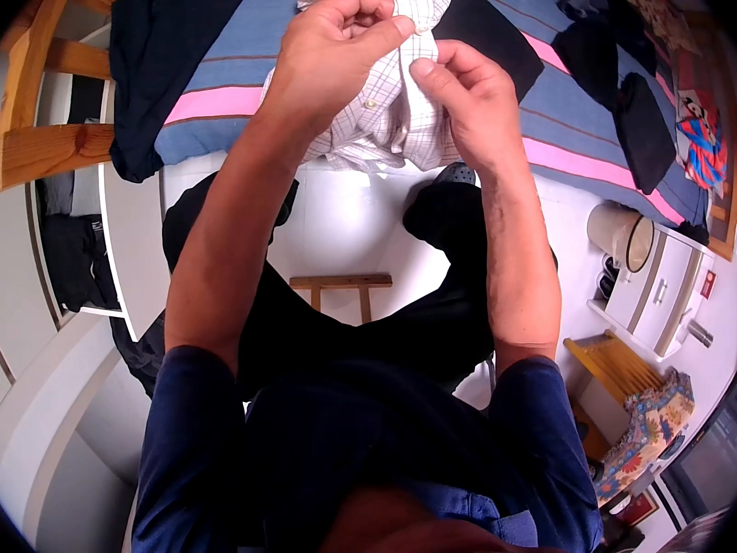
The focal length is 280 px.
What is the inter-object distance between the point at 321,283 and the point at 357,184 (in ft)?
1.000

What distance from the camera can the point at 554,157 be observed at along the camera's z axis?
1.411 feet

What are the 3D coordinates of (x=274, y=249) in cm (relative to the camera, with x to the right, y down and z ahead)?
(-27.7, -7.9, 80.7)

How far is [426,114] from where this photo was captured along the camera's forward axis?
0.213 meters

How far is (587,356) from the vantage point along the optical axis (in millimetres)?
1020

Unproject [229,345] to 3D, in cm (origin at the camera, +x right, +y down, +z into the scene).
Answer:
(-13.8, 7.0, 25.3)

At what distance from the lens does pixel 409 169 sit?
0.743m

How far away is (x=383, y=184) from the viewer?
76.5cm

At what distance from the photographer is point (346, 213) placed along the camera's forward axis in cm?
79.1

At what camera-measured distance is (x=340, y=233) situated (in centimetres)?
81.5

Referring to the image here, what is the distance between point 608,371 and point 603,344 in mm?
204

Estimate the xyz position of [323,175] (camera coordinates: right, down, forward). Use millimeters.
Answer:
(-122, -275, 732)

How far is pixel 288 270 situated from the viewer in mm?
835

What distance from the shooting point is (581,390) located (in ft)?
4.254
